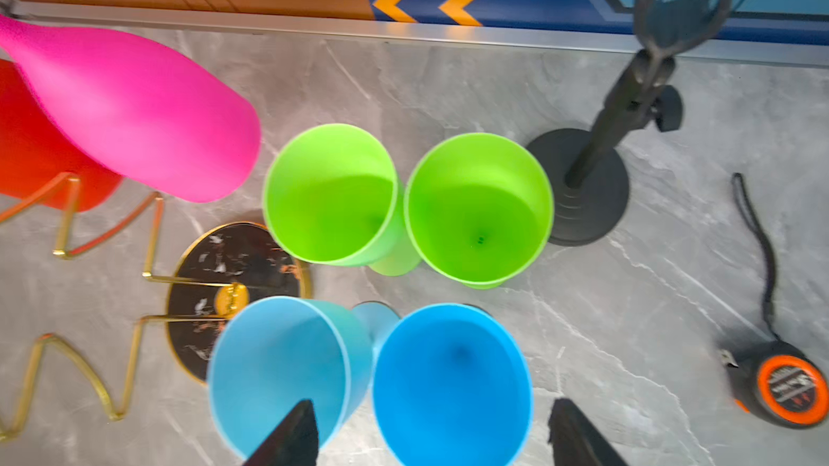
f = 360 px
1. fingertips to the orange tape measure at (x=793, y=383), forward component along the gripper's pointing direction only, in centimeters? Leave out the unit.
12
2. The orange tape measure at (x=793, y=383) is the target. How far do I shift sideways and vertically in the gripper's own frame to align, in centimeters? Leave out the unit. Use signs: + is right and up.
28, -14
